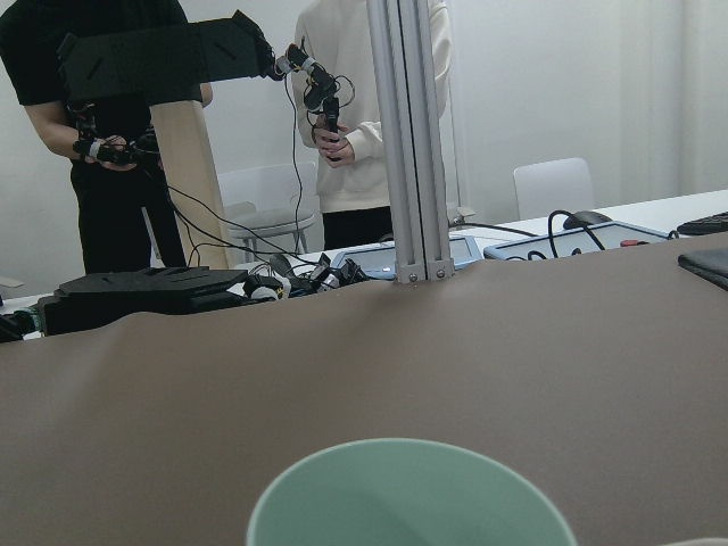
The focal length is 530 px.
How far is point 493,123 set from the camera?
8.108 ft

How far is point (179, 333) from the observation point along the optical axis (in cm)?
57.5

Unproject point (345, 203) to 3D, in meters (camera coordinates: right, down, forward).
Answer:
(-0.056, -0.213, 1.540)

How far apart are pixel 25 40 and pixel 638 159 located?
239.8 centimetres

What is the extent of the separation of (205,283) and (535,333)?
1.384 ft

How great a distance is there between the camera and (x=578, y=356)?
0.41 m

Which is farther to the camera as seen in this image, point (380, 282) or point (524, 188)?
point (524, 188)

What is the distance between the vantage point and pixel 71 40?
3.565ft

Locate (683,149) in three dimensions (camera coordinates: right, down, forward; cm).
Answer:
(136.5, -54.3, 226.1)

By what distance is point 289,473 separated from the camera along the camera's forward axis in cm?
19.3

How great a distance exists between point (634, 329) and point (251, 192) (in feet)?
6.99

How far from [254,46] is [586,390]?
3.337ft

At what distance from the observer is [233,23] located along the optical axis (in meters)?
1.10

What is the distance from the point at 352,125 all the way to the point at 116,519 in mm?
1318

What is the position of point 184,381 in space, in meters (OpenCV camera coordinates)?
(-0.156, 0.091, 0.459)

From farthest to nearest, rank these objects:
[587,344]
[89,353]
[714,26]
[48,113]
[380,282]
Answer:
1. [714,26]
2. [48,113]
3. [380,282]
4. [89,353]
5. [587,344]

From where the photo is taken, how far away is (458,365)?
1.372 feet

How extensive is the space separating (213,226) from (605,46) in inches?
82.30

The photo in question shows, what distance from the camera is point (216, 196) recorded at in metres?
1.23

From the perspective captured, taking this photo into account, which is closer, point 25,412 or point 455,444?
point 455,444

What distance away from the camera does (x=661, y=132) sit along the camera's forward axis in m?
2.27

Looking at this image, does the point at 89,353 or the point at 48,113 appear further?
the point at 48,113

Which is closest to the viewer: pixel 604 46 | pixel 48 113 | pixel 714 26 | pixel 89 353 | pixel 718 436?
pixel 718 436
